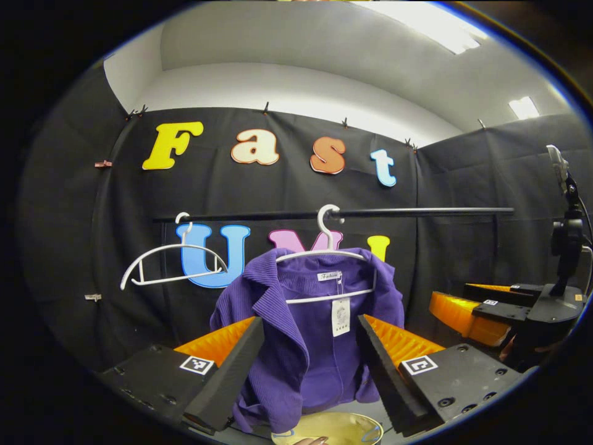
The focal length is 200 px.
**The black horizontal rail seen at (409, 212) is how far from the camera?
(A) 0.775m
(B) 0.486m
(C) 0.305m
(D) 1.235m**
C

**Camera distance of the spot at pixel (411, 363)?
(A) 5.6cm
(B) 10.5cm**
A

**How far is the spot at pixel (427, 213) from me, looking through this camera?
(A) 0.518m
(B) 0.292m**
B

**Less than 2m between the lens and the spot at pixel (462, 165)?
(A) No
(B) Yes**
B

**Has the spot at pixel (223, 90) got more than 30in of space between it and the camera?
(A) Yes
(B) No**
A

